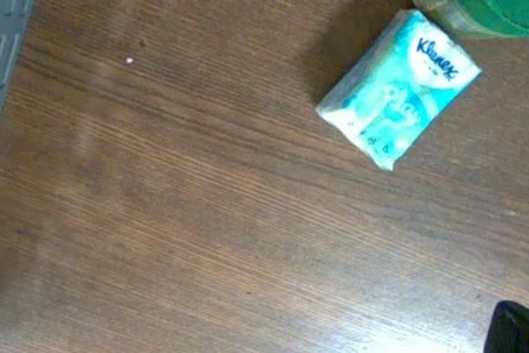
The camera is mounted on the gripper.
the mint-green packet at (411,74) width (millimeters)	48
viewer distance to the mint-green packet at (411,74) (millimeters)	276
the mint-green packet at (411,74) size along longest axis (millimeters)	73
